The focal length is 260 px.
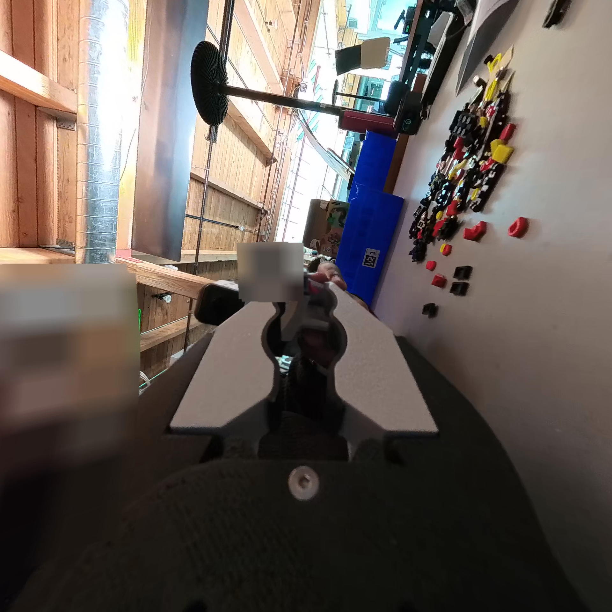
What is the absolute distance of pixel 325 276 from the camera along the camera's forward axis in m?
0.22

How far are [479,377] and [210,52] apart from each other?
215.3 cm

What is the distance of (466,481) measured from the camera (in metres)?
0.05

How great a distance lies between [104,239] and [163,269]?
488 millimetres

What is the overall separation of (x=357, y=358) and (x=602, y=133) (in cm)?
11.9

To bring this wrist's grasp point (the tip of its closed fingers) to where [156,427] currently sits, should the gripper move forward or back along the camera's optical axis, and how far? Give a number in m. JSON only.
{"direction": "back", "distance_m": 0.089}

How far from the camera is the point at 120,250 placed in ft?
8.16

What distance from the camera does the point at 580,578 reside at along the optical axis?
63 millimetres

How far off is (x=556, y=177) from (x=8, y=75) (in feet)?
8.98

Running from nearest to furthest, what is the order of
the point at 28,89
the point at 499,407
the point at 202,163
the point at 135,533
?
the point at 135,533 → the point at 499,407 → the point at 28,89 → the point at 202,163

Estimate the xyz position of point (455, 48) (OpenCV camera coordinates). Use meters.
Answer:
(0.235, -0.405, 0.403)

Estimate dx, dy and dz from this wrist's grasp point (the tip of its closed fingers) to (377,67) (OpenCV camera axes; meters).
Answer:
(0.652, -2.156, 2.186)

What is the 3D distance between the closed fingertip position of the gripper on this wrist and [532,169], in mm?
126

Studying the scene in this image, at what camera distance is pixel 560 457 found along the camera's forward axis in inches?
2.99

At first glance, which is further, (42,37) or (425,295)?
(42,37)

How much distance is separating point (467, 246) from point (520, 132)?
6.6 cm

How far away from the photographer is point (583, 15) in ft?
0.39

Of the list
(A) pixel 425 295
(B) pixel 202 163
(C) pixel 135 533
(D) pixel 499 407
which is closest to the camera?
(C) pixel 135 533

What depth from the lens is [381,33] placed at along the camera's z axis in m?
4.64

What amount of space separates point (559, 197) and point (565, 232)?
0.060ft

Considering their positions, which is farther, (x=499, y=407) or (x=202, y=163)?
(x=202, y=163)

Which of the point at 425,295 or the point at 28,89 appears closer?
the point at 425,295

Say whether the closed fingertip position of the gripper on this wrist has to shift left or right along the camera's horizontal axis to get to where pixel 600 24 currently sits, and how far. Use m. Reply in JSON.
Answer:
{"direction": "right", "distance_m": 0.123}

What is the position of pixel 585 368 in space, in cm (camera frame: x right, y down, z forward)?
(8.2, 1.9, 7.6)

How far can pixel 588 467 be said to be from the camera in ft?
0.22

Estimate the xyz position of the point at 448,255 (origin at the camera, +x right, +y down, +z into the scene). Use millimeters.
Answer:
(114, -41, 206)

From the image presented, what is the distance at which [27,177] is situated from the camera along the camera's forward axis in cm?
207.2
